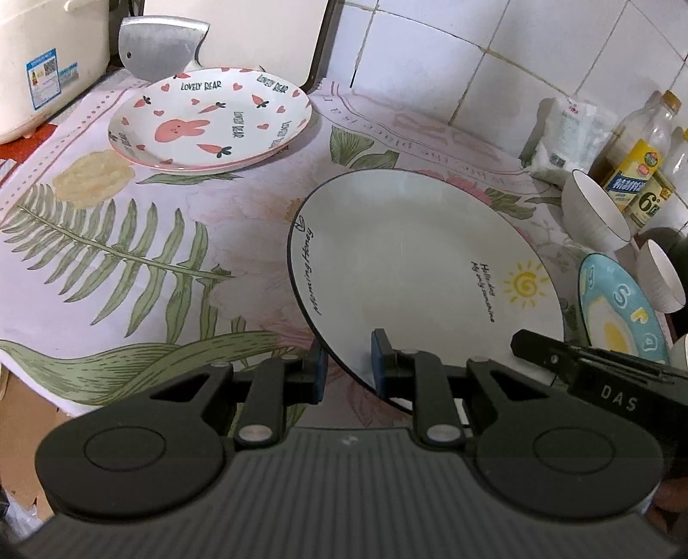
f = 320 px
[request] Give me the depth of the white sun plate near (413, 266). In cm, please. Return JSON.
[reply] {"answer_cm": 22.1}
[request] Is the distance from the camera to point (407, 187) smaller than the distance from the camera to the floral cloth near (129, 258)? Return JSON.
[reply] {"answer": false}
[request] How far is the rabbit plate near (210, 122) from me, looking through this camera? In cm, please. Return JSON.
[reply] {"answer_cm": 28.5}
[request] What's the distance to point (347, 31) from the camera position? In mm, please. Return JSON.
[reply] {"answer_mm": 338}
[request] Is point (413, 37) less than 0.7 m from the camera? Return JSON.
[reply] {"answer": true}
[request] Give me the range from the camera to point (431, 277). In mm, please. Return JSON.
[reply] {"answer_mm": 220}
